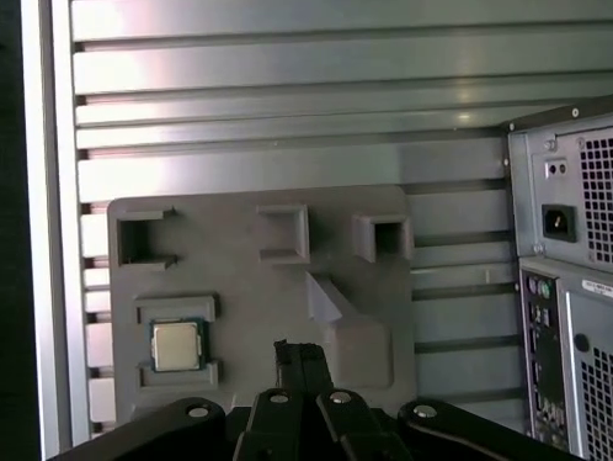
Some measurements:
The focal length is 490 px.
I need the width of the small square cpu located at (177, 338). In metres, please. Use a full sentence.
The real width of the small square cpu located at (177, 338) is roughly 0.036 metres.
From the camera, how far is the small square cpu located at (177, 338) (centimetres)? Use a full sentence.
From the viewpoint of this photo, the small square cpu located at (177, 338) is 33.6 centimetres away.
